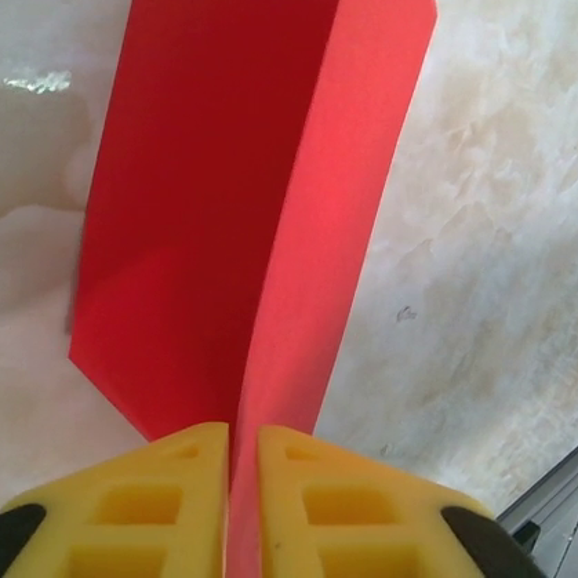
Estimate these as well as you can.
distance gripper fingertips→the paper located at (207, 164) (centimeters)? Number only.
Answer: 5.4
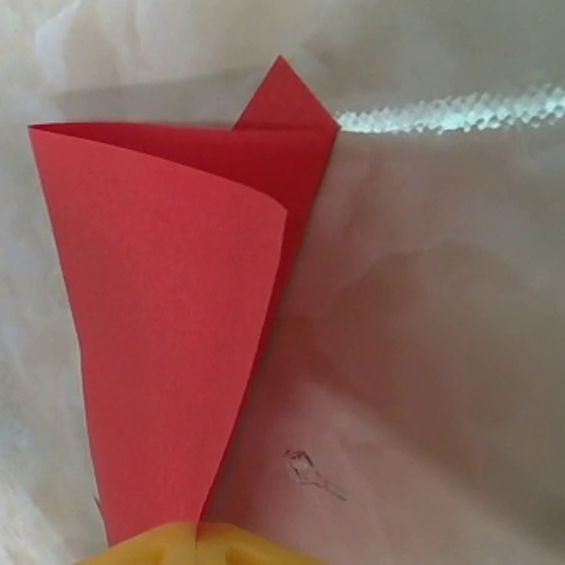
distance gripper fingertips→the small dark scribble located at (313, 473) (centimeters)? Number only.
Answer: 3.5
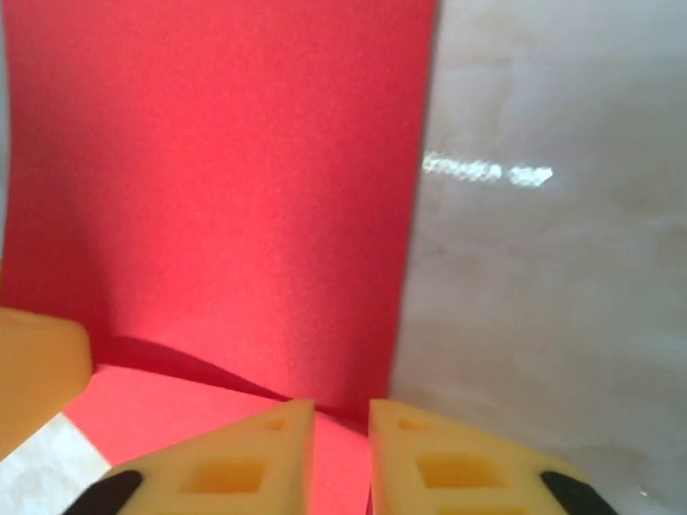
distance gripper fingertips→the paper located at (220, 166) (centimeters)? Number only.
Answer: 6.0
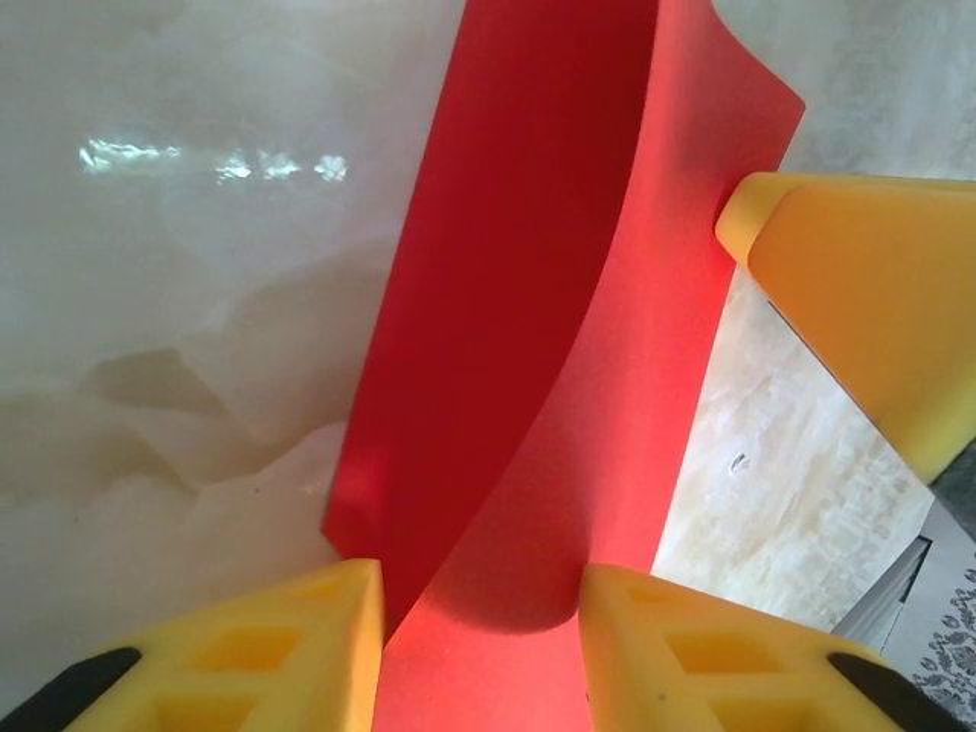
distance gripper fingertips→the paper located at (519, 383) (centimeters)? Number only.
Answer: 3.3
